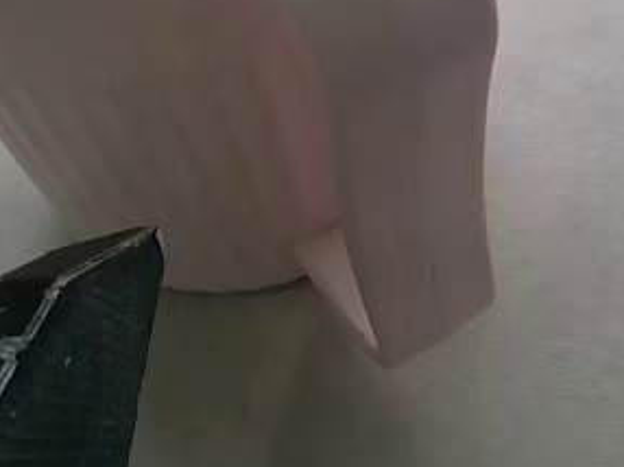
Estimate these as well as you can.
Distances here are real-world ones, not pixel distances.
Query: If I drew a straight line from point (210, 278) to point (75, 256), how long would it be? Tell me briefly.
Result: About 1.8 inches, straight-line.
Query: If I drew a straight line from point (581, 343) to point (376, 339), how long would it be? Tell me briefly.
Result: About 1.5 inches, straight-line.
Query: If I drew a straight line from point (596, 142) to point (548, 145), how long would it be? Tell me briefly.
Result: About 0.3 inches, straight-line.
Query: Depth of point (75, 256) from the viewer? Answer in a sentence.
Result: That's 3.5 inches.
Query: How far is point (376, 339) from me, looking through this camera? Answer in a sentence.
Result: I'd estimate 4.2 inches.
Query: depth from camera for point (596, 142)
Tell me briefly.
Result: 5.8 inches.
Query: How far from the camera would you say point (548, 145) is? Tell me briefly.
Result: Around 5.9 inches.
